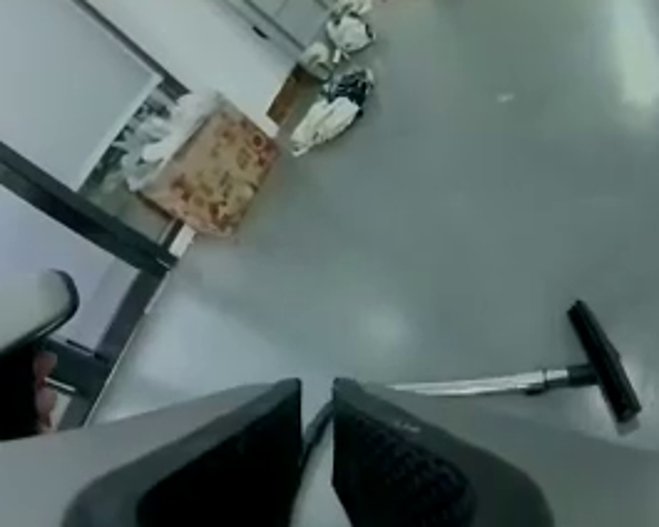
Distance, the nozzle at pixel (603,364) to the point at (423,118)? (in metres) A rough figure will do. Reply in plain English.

The nozzle at pixel (603,364) and the point at (423,118) are 1.07 metres apart.

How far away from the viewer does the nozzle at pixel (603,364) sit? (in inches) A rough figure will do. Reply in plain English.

The camera sees the nozzle at pixel (603,364) at a depth of 24 inches.

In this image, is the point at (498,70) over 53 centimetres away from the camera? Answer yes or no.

yes

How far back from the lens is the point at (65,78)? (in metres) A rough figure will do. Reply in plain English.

The distance from the camera to the point at (65,78) is 1.59 metres.

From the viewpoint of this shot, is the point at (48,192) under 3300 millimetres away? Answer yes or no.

yes

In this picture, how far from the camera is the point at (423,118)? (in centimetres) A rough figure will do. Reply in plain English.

The camera sees the point at (423,118) at a depth of 136 centimetres.

